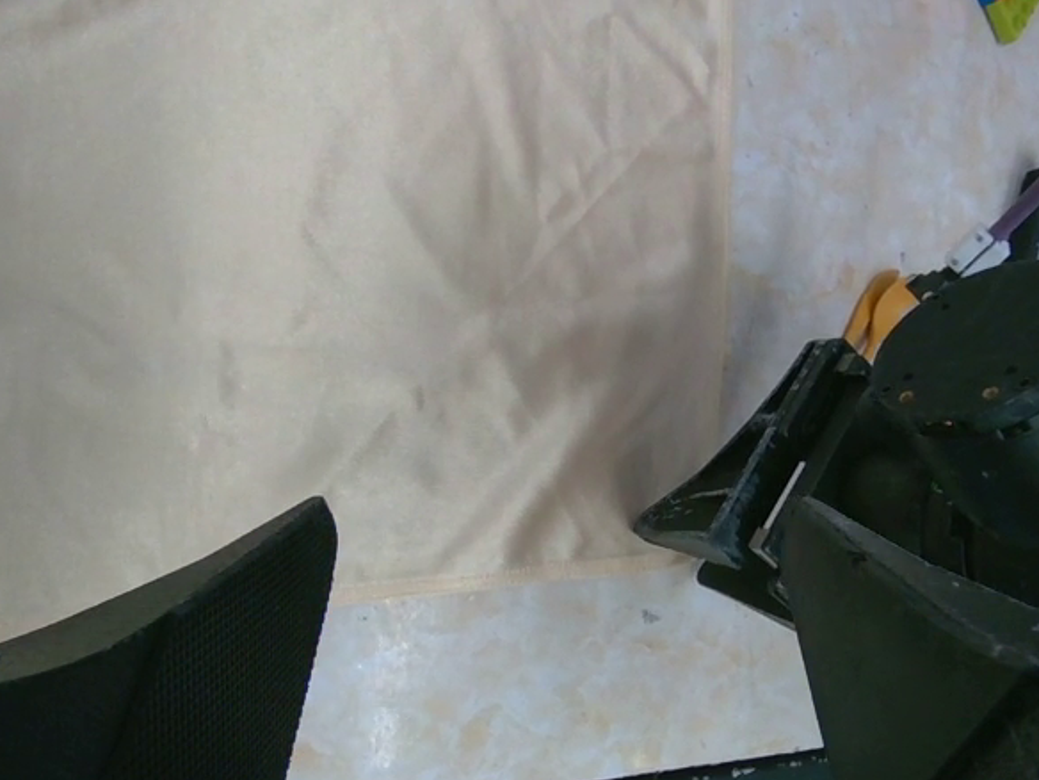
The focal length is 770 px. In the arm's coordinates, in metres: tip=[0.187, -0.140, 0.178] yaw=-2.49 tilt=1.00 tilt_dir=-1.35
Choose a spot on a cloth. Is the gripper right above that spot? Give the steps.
Cloth: pixel (249, 250)
Spot straight below the gripper: (315, 469)
Error right in the picture ≈ -0.025 m
Error up in the picture ≈ 0.079 m
Picture right, in the arm's axes = (cos(yaw), sin(yaw)) = (cos(-2.49), sin(-2.49)) = (-0.795, -0.606)
Picture up, in the arm's axes = (-sin(yaw), cos(yaw)) = (0.606, -0.795)
Move = error right × picture right + error up × picture up = -0.025 × (-0.795, -0.606) + 0.079 × (0.606, -0.795) = (0.068, -0.048) m
Target = tip + move = (0.187, -0.140) + (0.068, -0.048) = (0.255, -0.188) m
Distance to move = √(0.068² + (-0.048)²) = 0.083 m
Lined up (within 0.02 m)? 0.083 ≥ 0.02, so no
